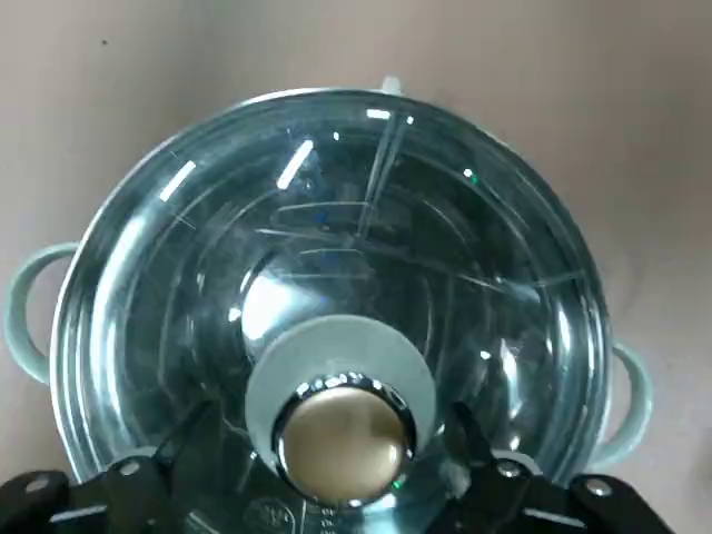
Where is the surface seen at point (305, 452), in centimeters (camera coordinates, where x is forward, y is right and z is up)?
(12.4, -1.5, -5.1)

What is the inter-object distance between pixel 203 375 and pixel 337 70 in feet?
0.740

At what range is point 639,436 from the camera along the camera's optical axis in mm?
217

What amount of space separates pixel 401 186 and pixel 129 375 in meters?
0.154

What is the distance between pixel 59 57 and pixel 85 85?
2.4 cm

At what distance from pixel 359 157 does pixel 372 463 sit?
133mm

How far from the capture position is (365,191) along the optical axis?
0.213m

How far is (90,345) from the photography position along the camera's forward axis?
18.3cm

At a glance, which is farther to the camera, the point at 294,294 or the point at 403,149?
the point at 294,294

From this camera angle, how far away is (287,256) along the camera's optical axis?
0.225 metres

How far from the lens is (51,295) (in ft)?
1.014

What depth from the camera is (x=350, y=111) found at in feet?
0.611

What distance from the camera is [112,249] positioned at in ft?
0.588

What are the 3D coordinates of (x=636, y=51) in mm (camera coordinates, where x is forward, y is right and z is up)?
(320, 209, 166)

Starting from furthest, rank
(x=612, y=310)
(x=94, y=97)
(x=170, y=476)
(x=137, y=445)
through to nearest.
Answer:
(x=612, y=310)
(x=94, y=97)
(x=137, y=445)
(x=170, y=476)

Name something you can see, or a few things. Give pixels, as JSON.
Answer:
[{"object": "glass lid", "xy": [368, 233]}]

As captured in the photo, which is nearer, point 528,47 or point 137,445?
point 137,445

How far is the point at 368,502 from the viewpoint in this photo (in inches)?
5.03
